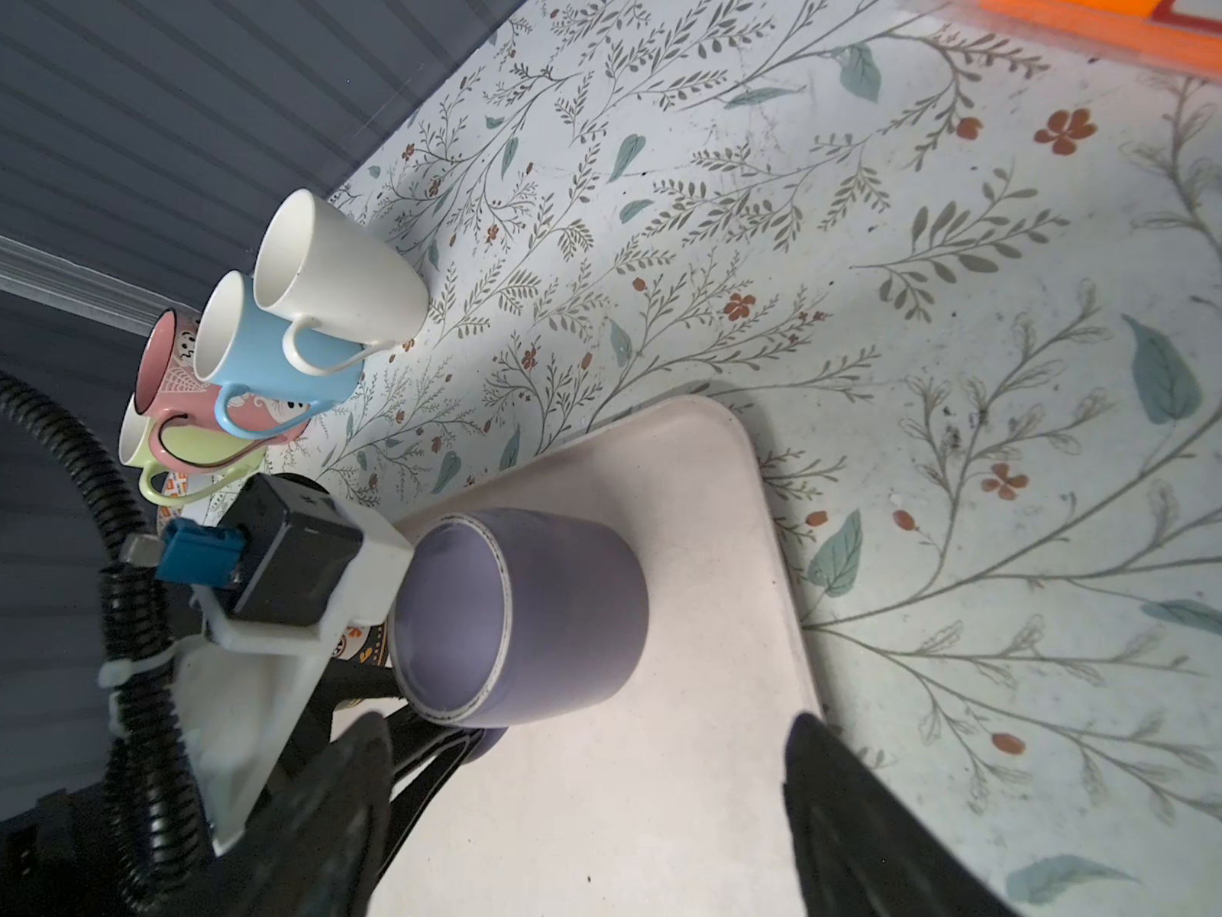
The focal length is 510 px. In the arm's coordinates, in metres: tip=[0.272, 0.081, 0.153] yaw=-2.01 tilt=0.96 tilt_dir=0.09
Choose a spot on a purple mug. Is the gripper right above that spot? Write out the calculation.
Purple mug: pixel (519, 616)
Where the gripper would land: (788, 679)
Gap right in the picture: about -0.068 m
Gap up in the picture: about 0.022 m
Picture right, in the arm's axes = (cos(yaw), sin(yaw)) = (cos(-2.01), sin(-2.01)) = (-0.425, -0.905)
Picture up, in the arm's axes = (-sin(yaw), cos(yaw)) = (0.905, -0.425)
Move = gap right * picture right + gap up * picture up = -0.068 * (-0.425, -0.905) + 0.022 * (0.905, -0.425) = (0.049, 0.052) m
New position = tip + move = (0.272, 0.081) + (0.049, 0.052) = (0.321, 0.133) m
Length of the move = sqrt(0.049^2 + 0.052^2) = 0.071 m
Lined up (within 0.02 m)? 0.071 >= 0.02, so no
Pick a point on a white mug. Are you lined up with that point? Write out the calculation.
White mug: pixel (331, 278)
Where the gripper would land: (788, 679)
Gap right in the picture: about -0.245 m
Gap up in the picture: about 0.226 m
Picture right, in the arm's axes = (cos(yaw), sin(yaw)) = (cos(-2.01), sin(-2.01)) = (-0.425, -0.905)
Picture up, in the arm's axes = (-sin(yaw), cos(yaw)) = (0.905, -0.425)
Move = gap right * picture right + gap up * picture up = -0.245 * (-0.425, -0.905) + 0.226 * (0.905, -0.425) = (0.309, 0.126) m
New position = tip + move = (0.272, 0.081) + (0.309, 0.126) = (0.581, 0.207) m
Length of the move = sqrt(0.309^2 + 0.126^2) = 0.334 m
Lined up (within 0.02 m)? 0.334 >= 0.02, so no
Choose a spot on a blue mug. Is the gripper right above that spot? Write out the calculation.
Blue mug: pixel (240, 361)
Where the gripper would land: (788, 679)
Gap right in the picture: about -0.343 m
Gap up in the picture: about 0.194 m
Picture right, in the arm's axes = (cos(yaw), sin(yaw)) = (cos(-2.01), sin(-2.01)) = (-0.425, -0.905)
Picture up, in the arm's axes = (-sin(yaw), cos(yaw)) = (0.905, -0.425)
Move = gap right * picture right + gap up * picture up = -0.343 * (-0.425, -0.905) + 0.194 * (0.905, -0.425) = (0.321, 0.228) m
New position = tip + move = (0.272, 0.081) + (0.321, 0.228) = (0.593, 0.309) m
Length of the move = sqrt(0.321^2 + 0.228^2) = 0.394 m
Lined up (within 0.02 m)? 0.394 >= 0.02, so no
